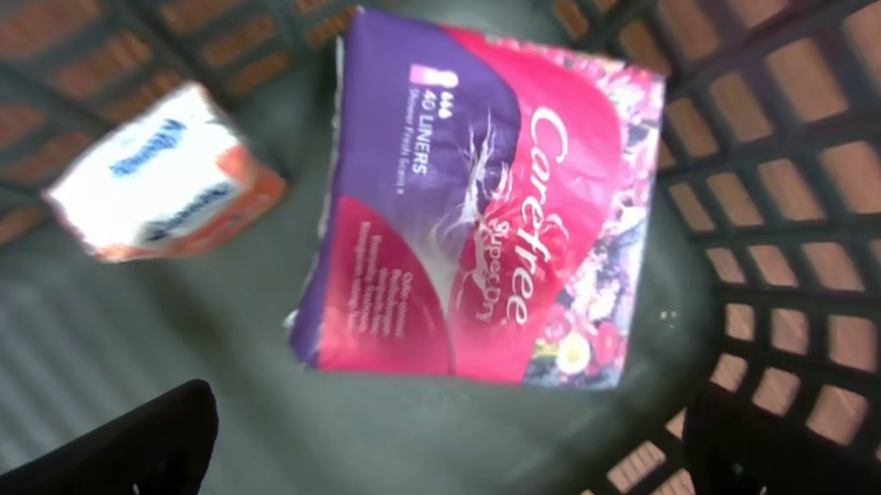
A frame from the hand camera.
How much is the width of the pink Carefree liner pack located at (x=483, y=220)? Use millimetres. around 117 mm
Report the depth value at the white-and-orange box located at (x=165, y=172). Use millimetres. around 123 mm
